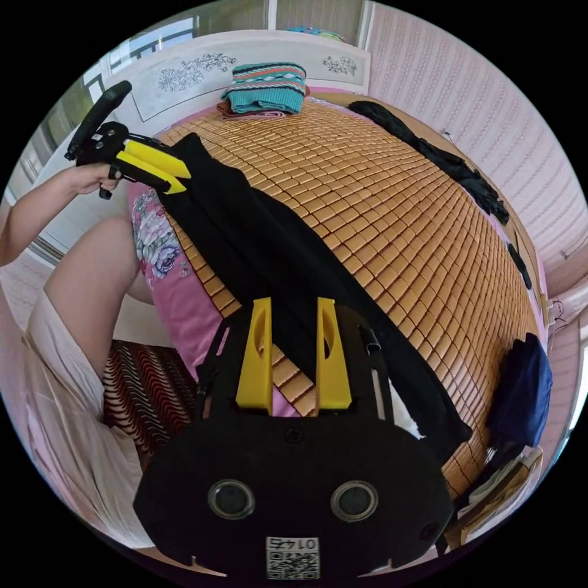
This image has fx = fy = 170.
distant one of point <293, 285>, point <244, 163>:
point <244, 163>
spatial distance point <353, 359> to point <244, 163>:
353 millimetres
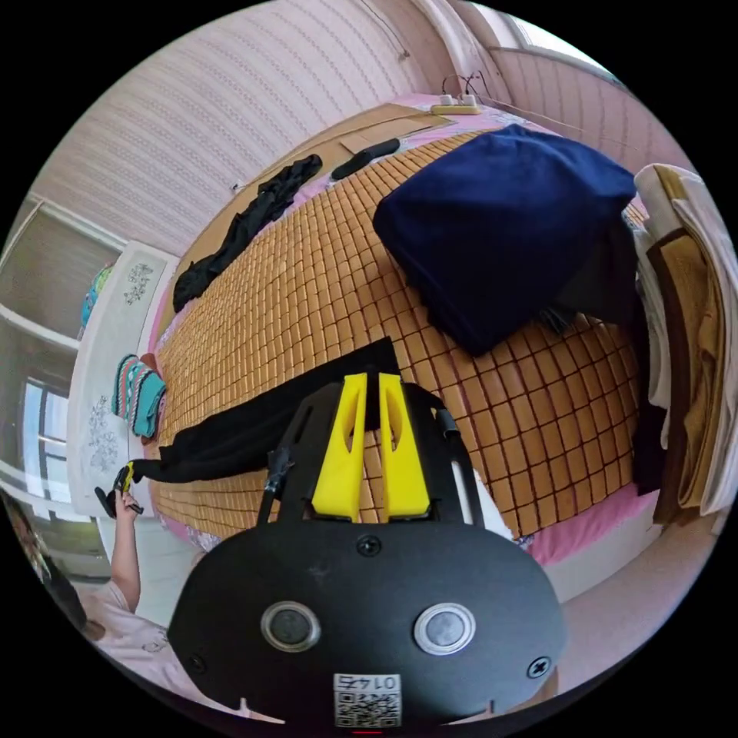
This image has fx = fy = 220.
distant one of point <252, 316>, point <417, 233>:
point <252, 316>
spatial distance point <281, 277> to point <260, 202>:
374 millimetres
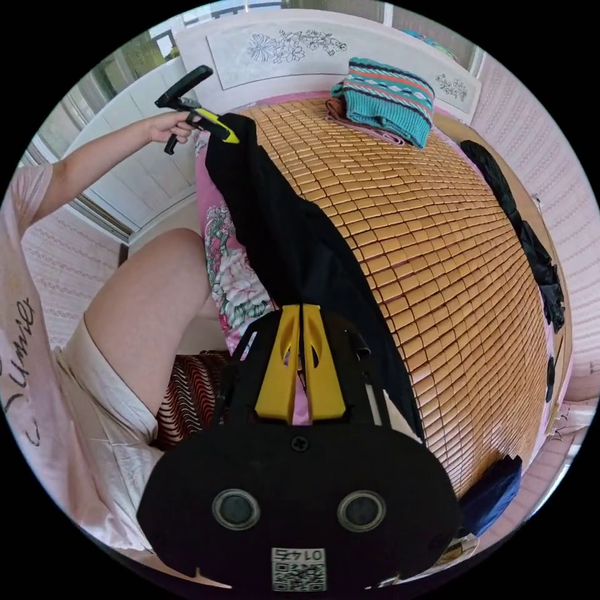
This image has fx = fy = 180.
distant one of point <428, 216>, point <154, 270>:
point <428, 216>
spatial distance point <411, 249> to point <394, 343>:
140 millimetres
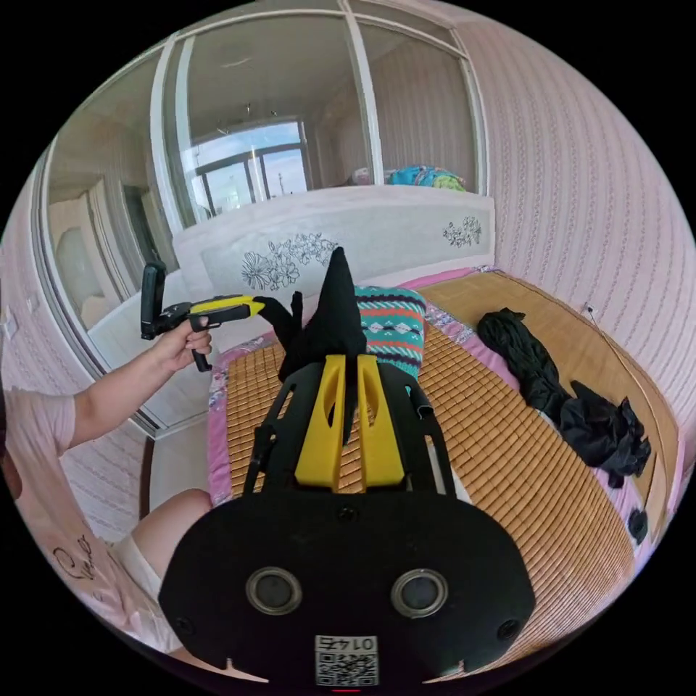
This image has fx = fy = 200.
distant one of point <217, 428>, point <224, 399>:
point <224, 399>
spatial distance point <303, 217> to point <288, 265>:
169 millimetres
